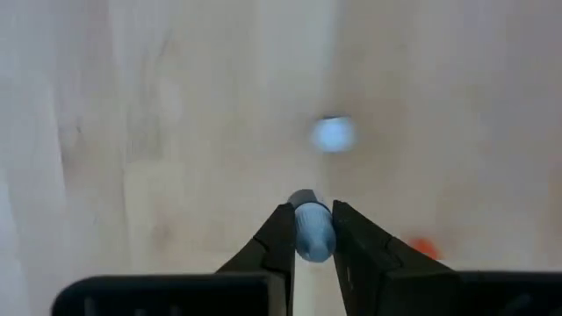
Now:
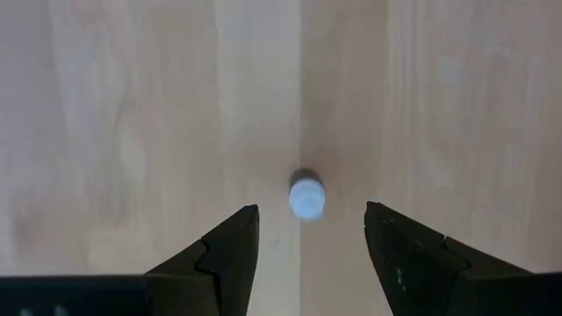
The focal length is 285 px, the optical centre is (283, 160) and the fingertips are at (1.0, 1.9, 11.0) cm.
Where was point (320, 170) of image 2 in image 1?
[343, 115]
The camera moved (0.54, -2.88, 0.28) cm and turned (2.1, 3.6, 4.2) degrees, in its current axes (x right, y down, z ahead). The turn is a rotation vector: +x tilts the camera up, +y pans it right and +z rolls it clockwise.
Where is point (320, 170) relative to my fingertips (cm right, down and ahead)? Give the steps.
Match in image 1: (343, 115)
Lens distortion: small
With the camera's turn undone = (343, 115) rotated by (-2.1, -3.6, -4.2) degrees = (321, 123)
Parallax in y = 123 - 170 = -47 px
Pixels from centre = 123 - 160 = -37 px
Depth = (focal length * move down - pixels from centre * move ahead) / parallax = (285 * (-2.88) - (-37) * 0.28) / (-47) = (-820.8 - (-10.36)) / (-47) = -810.44 / (-47) = 17.2 cm
Right of the camera = (x - centre x) * depth / focal length = (320 - 283) * 17.2 / 285 = 2.2 cm
Down from the camera = (y - centre y) * depth / focal length = (170 - 160) * 17.2 / 285 = 0.6 cm
Offset = (right, down, depth) - fingertips = (2.2, 0.6, 17.2) - (1.0, 1.9, 11.0) = (1.2, -1.3, 6.2) cm
Would closing now pinch that exact spot? no
